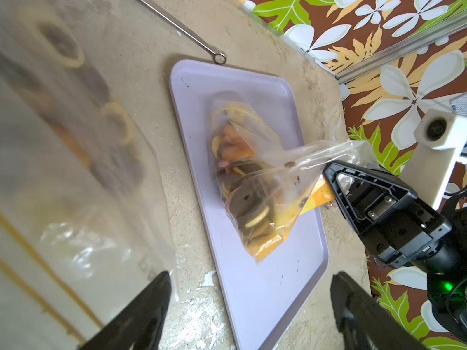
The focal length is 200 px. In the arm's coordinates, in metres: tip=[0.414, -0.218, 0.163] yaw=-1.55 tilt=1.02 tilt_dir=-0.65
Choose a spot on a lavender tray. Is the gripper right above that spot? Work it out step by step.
Lavender tray: at (262, 288)
Where the gripper would land: (149, 256)
Error right in the picture ~ 0.166 m
Error up in the picture ~ -0.055 m
Picture right, in the arm's axes = (cos(yaw), sin(yaw)) = (cos(-1.55), sin(-1.55)) = (0.021, -1.000)
Picture up, in the arm's axes = (-sin(yaw), cos(yaw)) = (1.000, 0.021)
Move = error right * picture right + error up * picture up = 0.166 * (0.021, -1.000) + (-0.055) * (1.000, 0.021) = (-0.052, -0.167) m
New position = tip + move = (0.414, -0.218) + (-0.052, -0.167) = (0.362, -0.385) m
Distance to move = sqrt((-0.052)**2 + (-0.167)**2) = 0.175 m
Lined up (within 0.02 m)? 0.175 >= 0.02, so no
